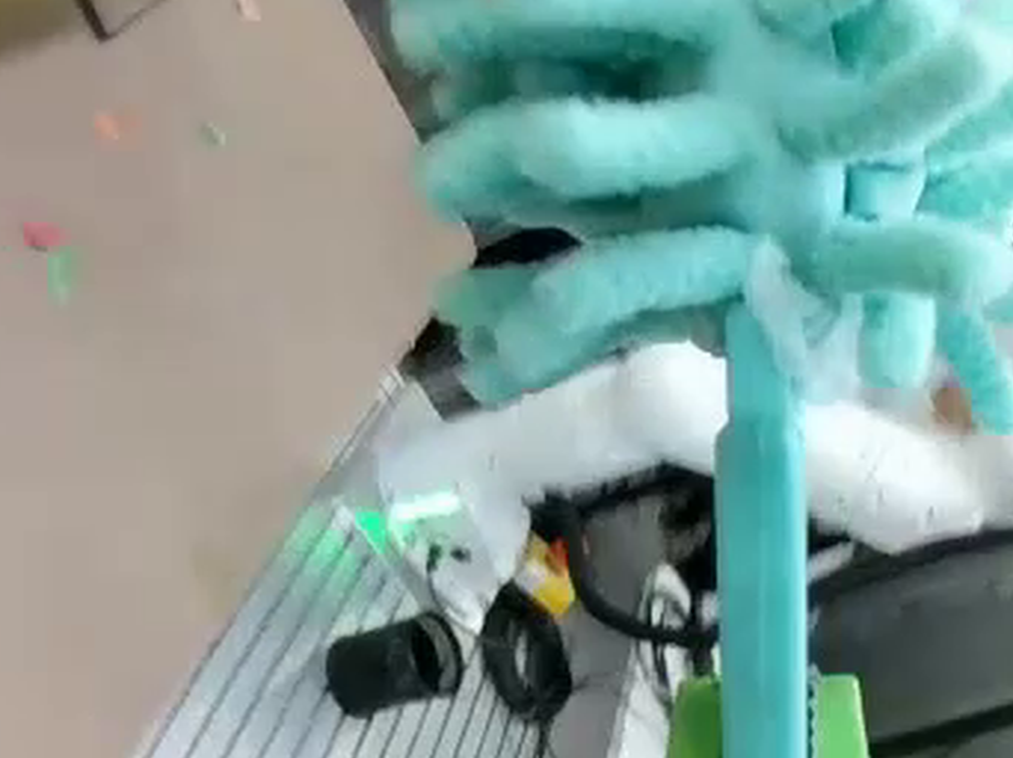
Longest visible extent of the black cup at pixel (x=398, y=664)?
Around 12.4 centimeters, longest side.
The black cup at pixel (x=398, y=664): how wide?
I'd put it at 6.6 centimeters.
In this picture, how far from the camera is the black cup at pixel (x=398, y=664)?
It's 92.3 centimeters away.
